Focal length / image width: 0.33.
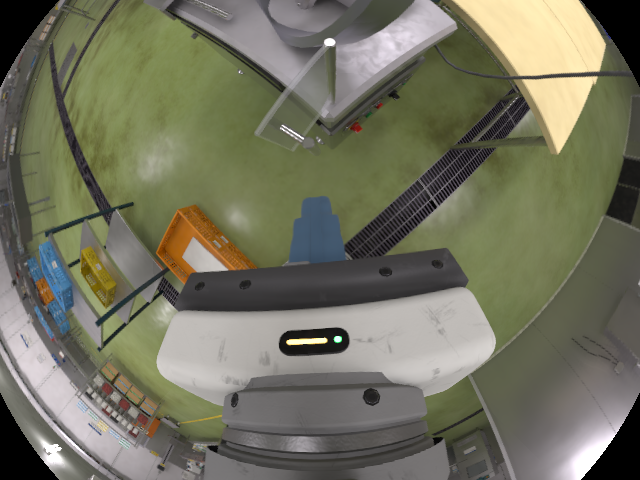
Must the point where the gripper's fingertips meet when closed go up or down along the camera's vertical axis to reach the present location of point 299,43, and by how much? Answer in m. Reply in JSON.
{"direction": "up", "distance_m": 0.300}

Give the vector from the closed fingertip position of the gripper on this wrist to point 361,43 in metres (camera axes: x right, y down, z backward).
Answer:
(0.078, -0.336, -0.107)

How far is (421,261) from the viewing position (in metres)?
0.073

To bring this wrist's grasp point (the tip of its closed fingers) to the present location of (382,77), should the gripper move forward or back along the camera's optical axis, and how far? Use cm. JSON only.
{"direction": "forward", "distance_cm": 13.7}

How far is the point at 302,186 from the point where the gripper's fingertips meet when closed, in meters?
1.133

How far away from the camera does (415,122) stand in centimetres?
107.2

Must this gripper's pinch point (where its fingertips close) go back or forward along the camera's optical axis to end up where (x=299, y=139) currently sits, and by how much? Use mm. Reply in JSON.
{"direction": "forward", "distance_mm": 33}

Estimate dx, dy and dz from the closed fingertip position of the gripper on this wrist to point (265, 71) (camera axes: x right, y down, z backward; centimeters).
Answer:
(-10.8, -31.6, -16.6)

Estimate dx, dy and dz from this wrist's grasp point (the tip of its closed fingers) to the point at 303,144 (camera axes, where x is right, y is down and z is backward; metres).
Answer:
(-0.013, -0.067, -0.027)

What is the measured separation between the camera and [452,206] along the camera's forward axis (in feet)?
3.989

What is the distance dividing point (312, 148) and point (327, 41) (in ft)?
0.356

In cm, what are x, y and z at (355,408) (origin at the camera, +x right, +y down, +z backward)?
(0.7, 3.3, -3.2)

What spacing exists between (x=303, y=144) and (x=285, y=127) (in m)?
0.029

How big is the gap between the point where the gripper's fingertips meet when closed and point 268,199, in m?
1.193

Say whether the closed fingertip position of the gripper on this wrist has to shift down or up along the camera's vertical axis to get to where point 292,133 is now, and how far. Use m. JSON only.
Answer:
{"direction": "up", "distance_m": 0.081}

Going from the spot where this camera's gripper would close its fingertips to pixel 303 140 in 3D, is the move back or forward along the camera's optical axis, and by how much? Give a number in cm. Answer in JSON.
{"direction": "forward", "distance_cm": 2.6}

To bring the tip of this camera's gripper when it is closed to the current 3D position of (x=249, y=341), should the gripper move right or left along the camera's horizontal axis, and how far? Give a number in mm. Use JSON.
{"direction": "left", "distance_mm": 18}

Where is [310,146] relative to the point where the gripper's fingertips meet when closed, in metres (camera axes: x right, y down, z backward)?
(-0.007, -0.064, -0.027)

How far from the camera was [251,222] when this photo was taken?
52.92 inches
